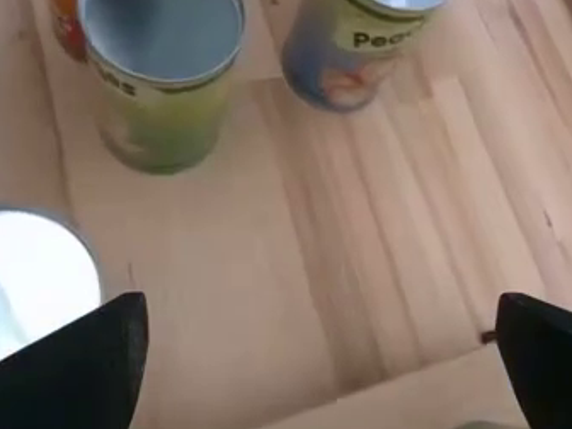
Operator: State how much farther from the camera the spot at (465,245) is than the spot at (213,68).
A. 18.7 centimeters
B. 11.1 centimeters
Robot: B
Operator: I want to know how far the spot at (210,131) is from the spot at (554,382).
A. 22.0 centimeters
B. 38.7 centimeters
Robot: A
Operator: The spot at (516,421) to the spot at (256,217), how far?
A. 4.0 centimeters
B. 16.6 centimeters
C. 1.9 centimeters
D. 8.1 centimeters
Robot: B
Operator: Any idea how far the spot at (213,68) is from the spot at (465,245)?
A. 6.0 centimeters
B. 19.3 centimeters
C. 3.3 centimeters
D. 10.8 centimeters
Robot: B
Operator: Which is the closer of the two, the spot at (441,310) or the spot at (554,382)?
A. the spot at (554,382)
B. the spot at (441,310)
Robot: A
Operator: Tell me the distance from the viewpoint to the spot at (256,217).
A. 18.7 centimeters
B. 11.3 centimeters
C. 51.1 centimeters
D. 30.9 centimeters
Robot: D
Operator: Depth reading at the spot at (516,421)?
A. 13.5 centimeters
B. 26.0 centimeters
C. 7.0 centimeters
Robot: B
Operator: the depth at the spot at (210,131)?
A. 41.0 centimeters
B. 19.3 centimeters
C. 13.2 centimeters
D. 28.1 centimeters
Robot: D
